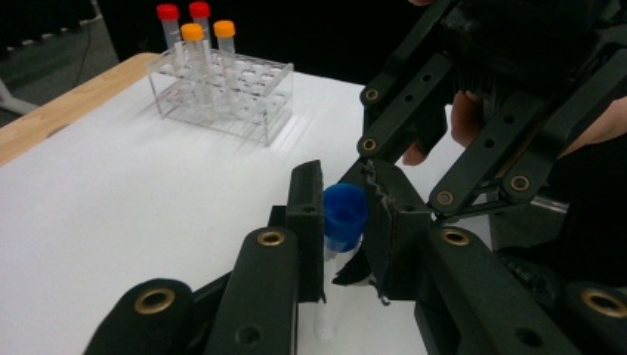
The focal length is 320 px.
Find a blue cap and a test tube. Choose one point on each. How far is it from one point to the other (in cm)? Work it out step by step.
Blue cap: at (345, 195), depth ≈ 10.4 cm
Test tube: at (222, 25), depth ≈ 34.6 cm
Offset across the image ≈ 20.2 cm
Depth offset = 34.6 - 10.4 = 24.2 cm
Distance = √(offset across the image² + depth offset²) = √(20.2² + 24.2²) = 31.5 cm
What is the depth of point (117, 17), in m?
1.214
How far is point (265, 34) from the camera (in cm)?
91.0
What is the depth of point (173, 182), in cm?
33.8
